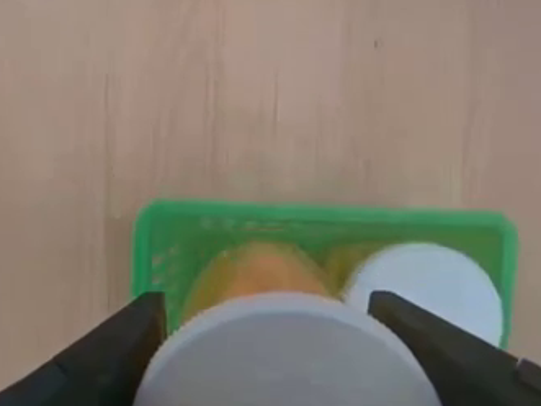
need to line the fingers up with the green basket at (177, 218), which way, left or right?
Left.

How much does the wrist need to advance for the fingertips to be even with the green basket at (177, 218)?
4.1 inches.

